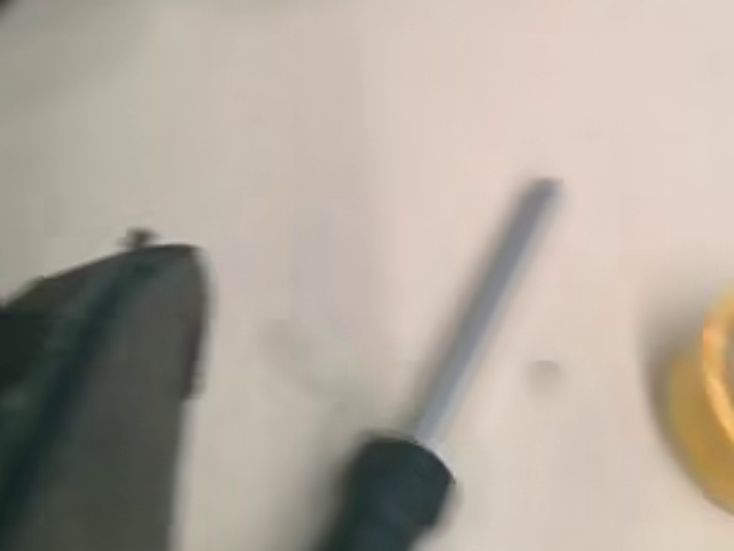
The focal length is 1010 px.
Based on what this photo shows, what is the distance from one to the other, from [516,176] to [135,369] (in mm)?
153

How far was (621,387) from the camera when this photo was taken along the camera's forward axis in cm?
20.6

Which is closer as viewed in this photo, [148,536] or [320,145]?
[148,536]

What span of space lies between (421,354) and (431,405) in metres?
0.01

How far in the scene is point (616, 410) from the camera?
0.668 ft

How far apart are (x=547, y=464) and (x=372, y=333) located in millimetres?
42

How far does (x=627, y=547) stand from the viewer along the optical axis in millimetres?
192

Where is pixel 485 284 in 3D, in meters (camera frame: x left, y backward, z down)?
(-0.024, -0.208, 0.002)

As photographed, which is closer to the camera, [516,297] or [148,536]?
[148,536]

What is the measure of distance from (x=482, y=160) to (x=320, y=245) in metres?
0.04

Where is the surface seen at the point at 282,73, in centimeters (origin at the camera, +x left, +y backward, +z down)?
(1.9, -21.9, -4.4)

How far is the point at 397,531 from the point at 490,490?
0.093 feet

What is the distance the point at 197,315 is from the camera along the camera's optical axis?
0.10m

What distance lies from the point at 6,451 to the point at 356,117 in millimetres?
163

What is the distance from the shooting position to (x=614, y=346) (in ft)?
0.69

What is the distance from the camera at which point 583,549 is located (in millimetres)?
191

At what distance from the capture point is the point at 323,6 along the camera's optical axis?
23.0 centimetres

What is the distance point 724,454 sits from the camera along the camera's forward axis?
192 millimetres

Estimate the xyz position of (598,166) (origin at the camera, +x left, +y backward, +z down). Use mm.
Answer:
(-53, -228, -25)

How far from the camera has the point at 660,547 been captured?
0.19m
